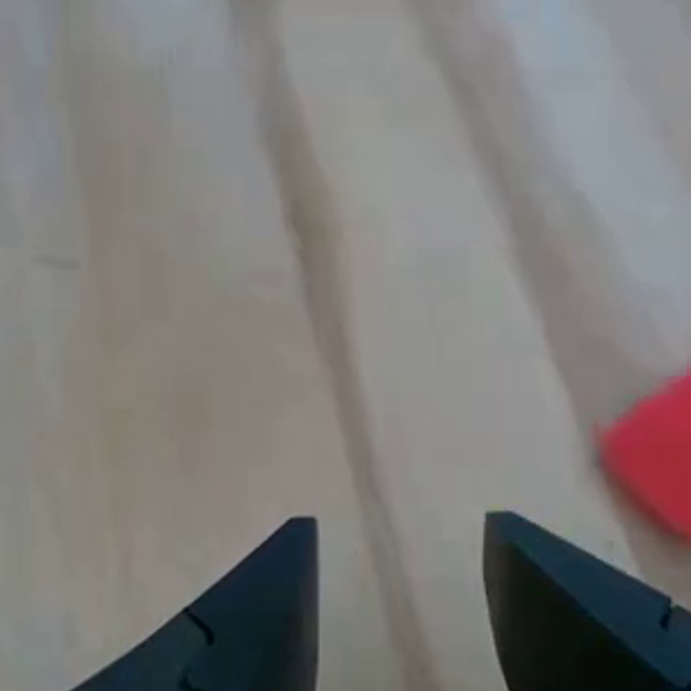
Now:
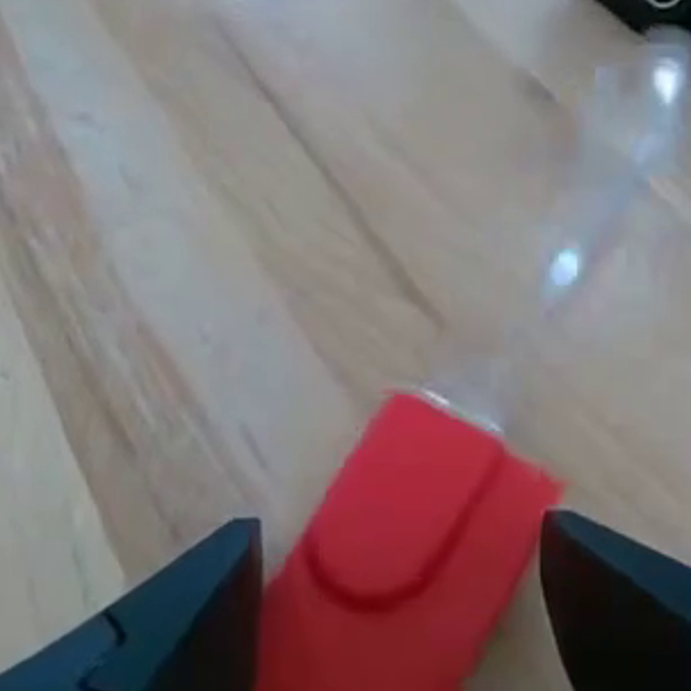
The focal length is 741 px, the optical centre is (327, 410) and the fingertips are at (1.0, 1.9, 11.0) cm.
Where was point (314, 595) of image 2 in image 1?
out of view
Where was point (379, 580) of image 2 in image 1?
out of view
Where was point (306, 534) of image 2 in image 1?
out of view
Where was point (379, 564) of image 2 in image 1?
out of view
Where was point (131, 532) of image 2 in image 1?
[565, 340]
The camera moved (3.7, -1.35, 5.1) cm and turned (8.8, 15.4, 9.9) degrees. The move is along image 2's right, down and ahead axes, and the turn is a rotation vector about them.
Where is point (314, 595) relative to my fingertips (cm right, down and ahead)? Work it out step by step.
In image 1: out of view, so can't triangulate
Depth ≈ 10.5 cm
Right of the camera = (x − centre x) × depth ÷ focal length = (314 − 327) × 10.5 ÷ 741 = -0.2 cm
Down from the camera = (y − centre y) × depth ÷ focal length = (595 − 410) × 10.5 ÷ 741 = 2.6 cm
From the fingertips = (right, down, depth) − fingertips = (-0.2, 2.6, 10.5) − (1.0, 1.9, 11.0) = (-1.2, 0.7, -0.5) cm
Is that point where the fingertips would close? yes
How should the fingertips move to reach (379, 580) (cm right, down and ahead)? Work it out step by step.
In image 1: out of view, so can't triangulate
Depth ≈ 10.6 cm
Right of the camera = (x − centre x) × depth ÷ focal length = (379 − 327) × 10.6 ÷ 741 = 0.7 cm
Down from the camera = (y − centre y) × depth ÷ focal length = (580 − 410) × 10.6 ÷ 741 = 2.4 cm
From the fingertips = (right, down, depth) − fingertips = (0.7, 2.4, 10.6) − (1.0, 1.9, 11.0) = (-0.3, 0.5, -0.4) cm
Is that point where the fingertips would close? yes
